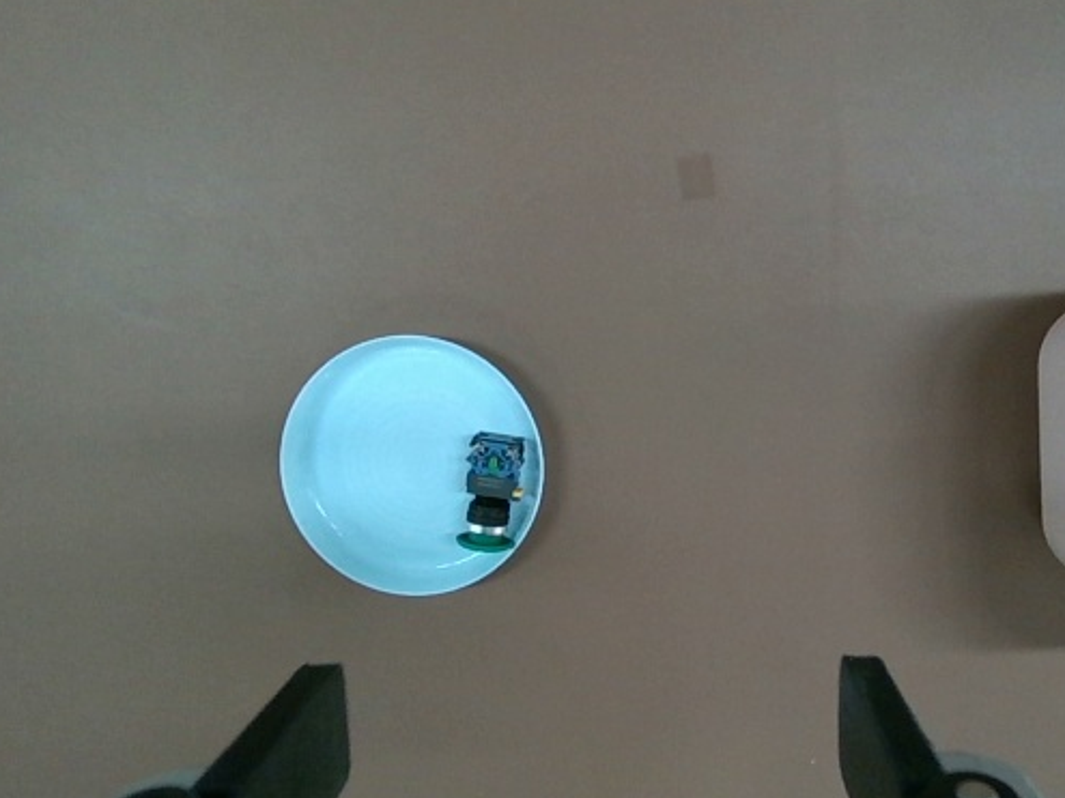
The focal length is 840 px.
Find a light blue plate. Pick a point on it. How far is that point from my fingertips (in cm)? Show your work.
Where the fingertips would meet: at (597, 675), depth ≈ 16.4 cm
Light blue plate: at (381, 424), depth ≈ 59.4 cm
Ahead = object depth − fingertip depth = 59.4 − 16.4 = 43.0 cm
Right of the fingertips ≈ -18.1 cm
Down from the fingertips ≈ -1.6 cm
Straight-line distance = √(ahead² + right² + down²) = √(43.0² + (-18.1)² + (-1.6)²) = 46.7 cm
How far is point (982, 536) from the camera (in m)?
0.594
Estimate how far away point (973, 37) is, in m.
0.559
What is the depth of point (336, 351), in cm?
59.2
